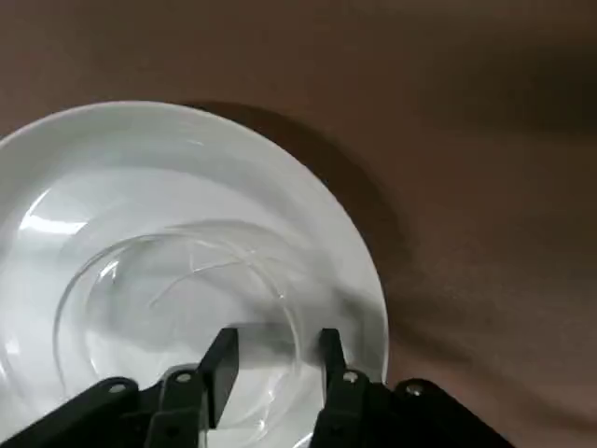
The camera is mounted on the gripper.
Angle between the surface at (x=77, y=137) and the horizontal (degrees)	46
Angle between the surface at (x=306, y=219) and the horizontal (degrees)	24
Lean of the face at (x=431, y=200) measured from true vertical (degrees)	90
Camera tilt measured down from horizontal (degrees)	81
